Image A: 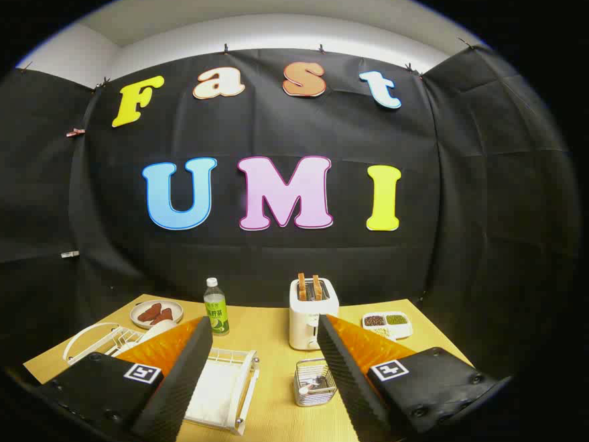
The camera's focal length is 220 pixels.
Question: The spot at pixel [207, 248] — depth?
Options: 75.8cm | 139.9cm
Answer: 75.8cm

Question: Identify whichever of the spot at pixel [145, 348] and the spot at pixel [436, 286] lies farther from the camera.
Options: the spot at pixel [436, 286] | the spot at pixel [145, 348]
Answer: the spot at pixel [436, 286]

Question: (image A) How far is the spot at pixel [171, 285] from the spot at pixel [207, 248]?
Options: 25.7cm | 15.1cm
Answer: 25.7cm

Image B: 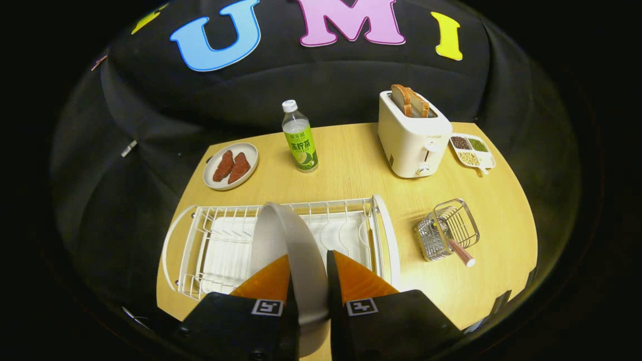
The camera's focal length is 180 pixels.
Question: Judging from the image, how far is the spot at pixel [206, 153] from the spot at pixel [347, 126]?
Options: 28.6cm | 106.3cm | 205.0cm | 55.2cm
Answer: 55.2cm

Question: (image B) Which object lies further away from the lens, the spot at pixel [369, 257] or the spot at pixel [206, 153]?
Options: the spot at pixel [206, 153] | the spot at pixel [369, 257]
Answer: the spot at pixel [206, 153]

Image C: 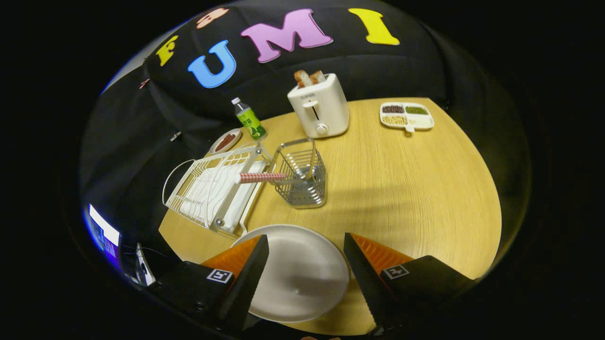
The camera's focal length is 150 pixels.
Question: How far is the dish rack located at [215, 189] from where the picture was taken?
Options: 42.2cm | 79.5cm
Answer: 42.2cm

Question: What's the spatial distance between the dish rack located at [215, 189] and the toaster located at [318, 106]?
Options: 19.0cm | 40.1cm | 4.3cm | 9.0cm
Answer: 40.1cm

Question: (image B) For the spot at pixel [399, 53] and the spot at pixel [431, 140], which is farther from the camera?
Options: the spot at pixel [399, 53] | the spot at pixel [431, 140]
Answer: the spot at pixel [399, 53]

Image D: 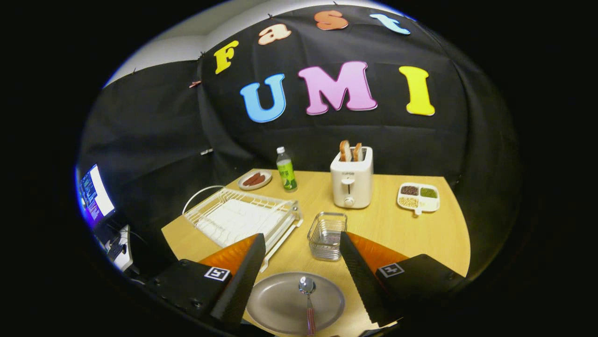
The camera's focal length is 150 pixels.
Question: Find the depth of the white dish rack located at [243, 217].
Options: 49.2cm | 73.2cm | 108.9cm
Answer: 49.2cm

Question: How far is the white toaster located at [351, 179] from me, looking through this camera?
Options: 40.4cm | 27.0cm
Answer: 40.4cm

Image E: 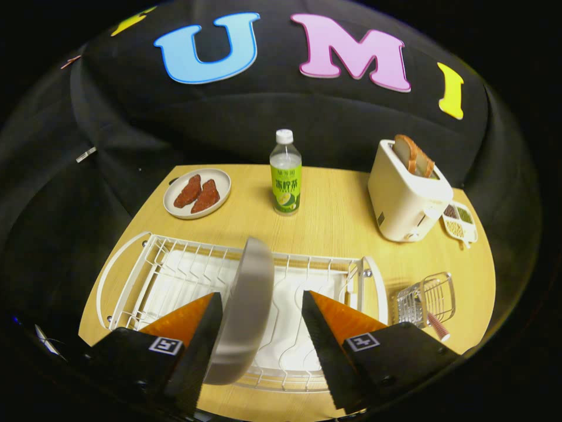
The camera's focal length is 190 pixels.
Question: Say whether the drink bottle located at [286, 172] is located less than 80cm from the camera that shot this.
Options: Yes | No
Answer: Yes

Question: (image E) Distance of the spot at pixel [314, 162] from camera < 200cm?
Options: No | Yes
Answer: Yes

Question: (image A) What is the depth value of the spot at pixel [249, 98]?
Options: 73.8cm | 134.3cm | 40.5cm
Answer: 73.8cm

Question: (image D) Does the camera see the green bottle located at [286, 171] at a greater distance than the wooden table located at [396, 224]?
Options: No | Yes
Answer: Yes

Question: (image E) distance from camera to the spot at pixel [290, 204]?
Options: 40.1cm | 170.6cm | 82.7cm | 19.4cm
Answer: 40.1cm

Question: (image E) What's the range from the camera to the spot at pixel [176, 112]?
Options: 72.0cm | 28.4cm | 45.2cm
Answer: 45.2cm

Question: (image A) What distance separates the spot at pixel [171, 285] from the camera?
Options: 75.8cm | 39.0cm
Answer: 75.8cm

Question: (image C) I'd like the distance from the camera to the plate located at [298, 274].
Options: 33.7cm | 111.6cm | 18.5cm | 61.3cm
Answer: 18.5cm

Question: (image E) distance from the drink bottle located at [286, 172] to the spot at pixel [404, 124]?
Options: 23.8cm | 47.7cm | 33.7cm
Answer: 47.7cm

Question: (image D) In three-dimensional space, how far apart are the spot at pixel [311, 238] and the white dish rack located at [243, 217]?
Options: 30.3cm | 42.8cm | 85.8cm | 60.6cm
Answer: 30.3cm

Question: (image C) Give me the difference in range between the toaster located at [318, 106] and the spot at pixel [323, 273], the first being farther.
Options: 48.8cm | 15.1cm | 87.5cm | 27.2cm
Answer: 15.1cm

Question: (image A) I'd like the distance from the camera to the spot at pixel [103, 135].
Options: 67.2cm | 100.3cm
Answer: 67.2cm

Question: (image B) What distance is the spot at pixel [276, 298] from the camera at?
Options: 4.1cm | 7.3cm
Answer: 7.3cm

